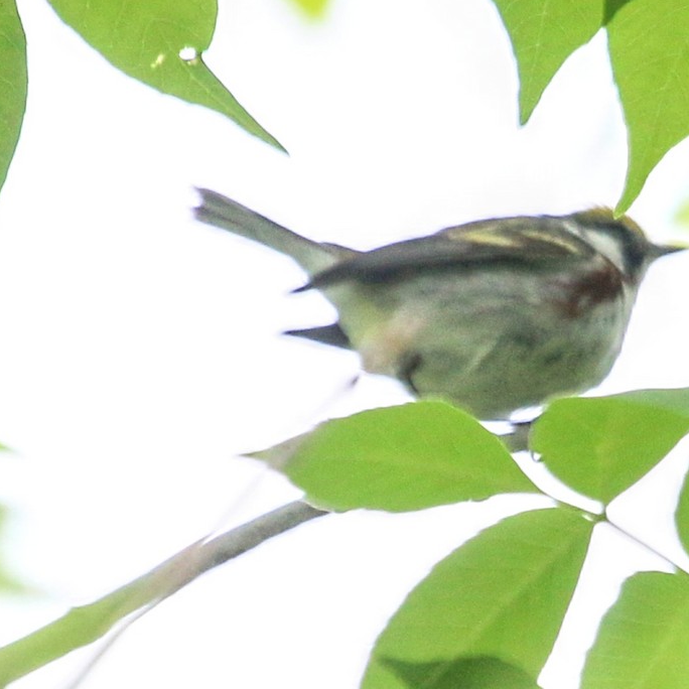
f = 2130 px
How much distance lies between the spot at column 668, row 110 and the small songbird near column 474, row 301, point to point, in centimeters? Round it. Roughly 21 cm in a straight line.
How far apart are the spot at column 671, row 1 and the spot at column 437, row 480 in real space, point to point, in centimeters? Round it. The distance is about 7 cm.
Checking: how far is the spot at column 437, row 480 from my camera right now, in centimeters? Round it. It's about 26 cm away.
